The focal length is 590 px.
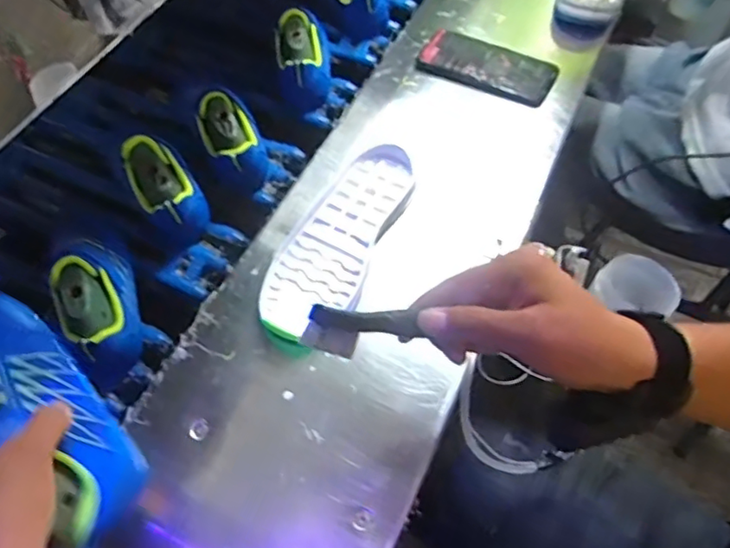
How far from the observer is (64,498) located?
13.76 inches

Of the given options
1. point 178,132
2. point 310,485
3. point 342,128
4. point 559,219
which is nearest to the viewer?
point 310,485

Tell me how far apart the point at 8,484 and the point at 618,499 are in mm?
485

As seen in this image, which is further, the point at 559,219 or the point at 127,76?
the point at 559,219

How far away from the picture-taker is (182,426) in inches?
19.13

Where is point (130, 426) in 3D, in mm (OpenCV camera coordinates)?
(-200, 129, 484)

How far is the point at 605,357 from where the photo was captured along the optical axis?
0.346 meters

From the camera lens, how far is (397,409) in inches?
19.62

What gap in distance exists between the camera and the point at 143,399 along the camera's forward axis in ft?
1.630

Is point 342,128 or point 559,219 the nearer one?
point 342,128

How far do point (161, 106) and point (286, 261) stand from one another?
1.170 ft

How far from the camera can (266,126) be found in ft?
2.495

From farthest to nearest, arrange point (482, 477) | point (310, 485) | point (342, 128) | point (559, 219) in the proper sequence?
point (559, 219), point (342, 128), point (482, 477), point (310, 485)

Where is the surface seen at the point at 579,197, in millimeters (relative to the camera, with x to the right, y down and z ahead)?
(299, -108, 868)

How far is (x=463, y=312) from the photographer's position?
35.4 cm

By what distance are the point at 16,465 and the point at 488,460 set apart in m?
0.378

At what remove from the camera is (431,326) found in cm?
36.5

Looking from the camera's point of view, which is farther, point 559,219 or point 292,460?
point 559,219

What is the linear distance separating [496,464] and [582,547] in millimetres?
95

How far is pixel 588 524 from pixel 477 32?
0.574 meters

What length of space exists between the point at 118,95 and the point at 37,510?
1.992 ft

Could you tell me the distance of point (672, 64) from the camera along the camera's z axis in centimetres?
94.1

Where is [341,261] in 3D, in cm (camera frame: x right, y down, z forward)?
(-2.4, -1.2, 57.0)
